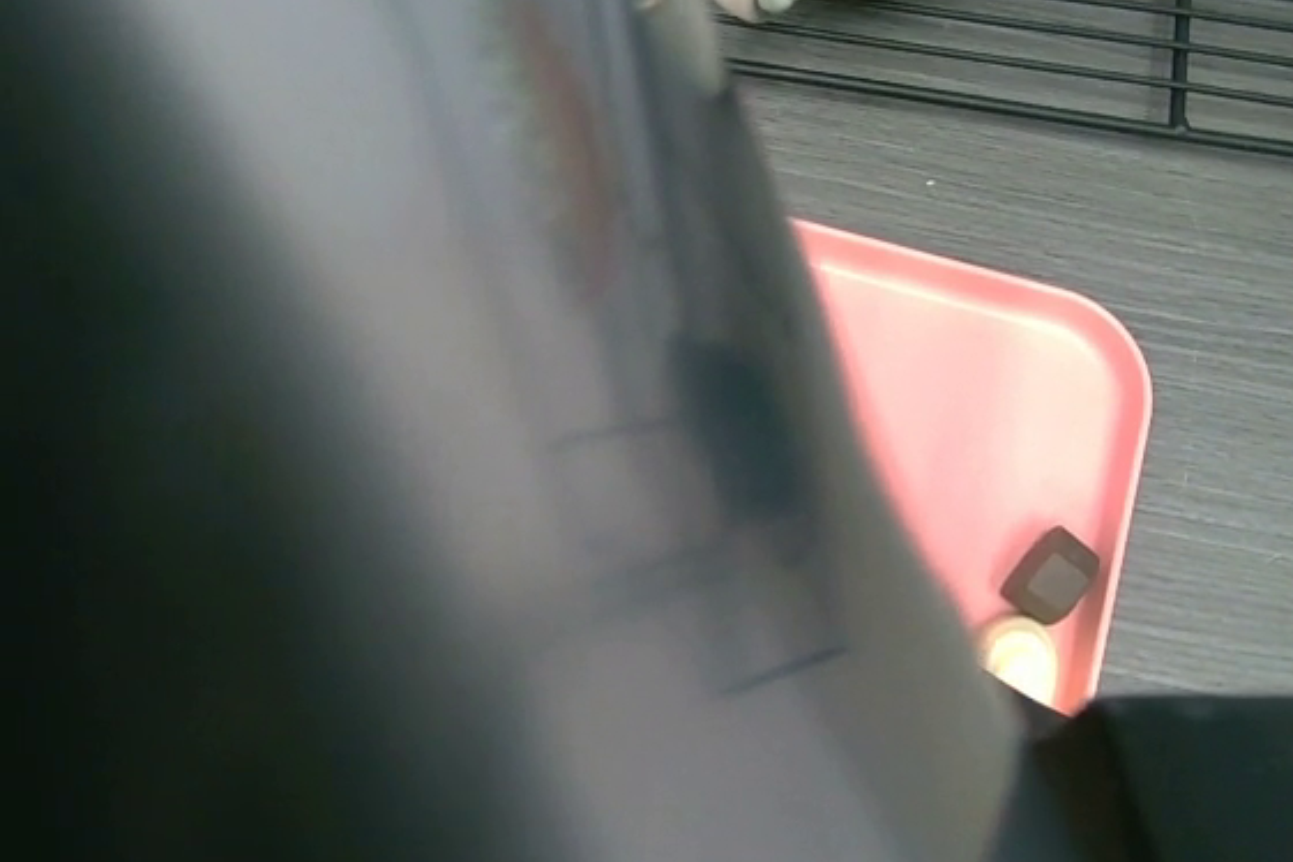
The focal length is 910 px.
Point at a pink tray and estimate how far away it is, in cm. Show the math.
Position in the image: (1001, 390)
Opposite edges: (889, 484), (1148, 381)
Apparent span = sqrt((1148 - 889)^2 + (484 - 381)^2) = 279 px
True span ≈ 8.6 cm
Depth = focal length * true span / apparent span = 910 * 8.6 / 279 = 28.1 cm
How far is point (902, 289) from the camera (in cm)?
29.6
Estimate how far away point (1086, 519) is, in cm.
27.7
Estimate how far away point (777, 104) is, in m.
0.316
